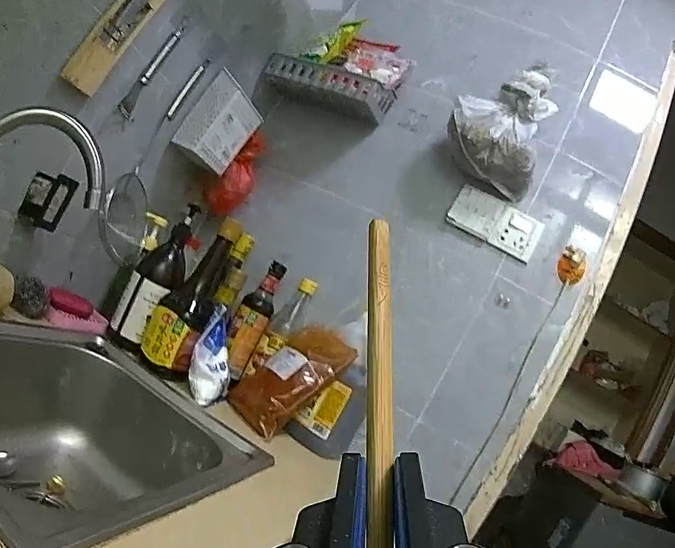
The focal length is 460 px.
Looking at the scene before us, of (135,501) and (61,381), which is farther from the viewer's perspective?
(61,381)

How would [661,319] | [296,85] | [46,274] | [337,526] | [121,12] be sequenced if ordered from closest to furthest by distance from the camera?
[337,526], [121,12], [46,274], [296,85], [661,319]

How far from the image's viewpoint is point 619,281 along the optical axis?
1.927 m

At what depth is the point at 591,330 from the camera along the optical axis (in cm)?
191.0

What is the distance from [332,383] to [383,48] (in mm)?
717

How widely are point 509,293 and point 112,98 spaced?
0.731 m

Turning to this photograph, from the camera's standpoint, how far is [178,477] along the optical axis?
53.2 cm

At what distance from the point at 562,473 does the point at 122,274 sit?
4.487ft

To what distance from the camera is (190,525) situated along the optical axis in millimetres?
318

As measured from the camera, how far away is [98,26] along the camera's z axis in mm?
490

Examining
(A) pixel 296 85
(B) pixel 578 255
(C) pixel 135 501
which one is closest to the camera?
(C) pixel 135 501

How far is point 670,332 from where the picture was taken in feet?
5.691

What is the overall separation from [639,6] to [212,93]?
1.068m

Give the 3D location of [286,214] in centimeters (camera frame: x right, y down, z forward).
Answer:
(-10.0, -12.0, 89.4)

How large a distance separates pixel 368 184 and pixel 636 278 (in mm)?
1758

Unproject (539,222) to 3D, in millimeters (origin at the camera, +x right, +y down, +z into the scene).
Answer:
(367, -106, 779)

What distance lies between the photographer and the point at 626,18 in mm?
845

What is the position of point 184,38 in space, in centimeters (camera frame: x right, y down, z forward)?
(-25.4, -39.6, 65.0)

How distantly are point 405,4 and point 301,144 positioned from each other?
463 millimetres

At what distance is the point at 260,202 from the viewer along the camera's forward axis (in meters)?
0.914

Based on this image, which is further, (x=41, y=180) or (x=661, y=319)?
(x=661, y=319)

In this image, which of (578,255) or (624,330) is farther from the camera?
(624,330)

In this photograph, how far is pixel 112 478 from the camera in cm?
53.8
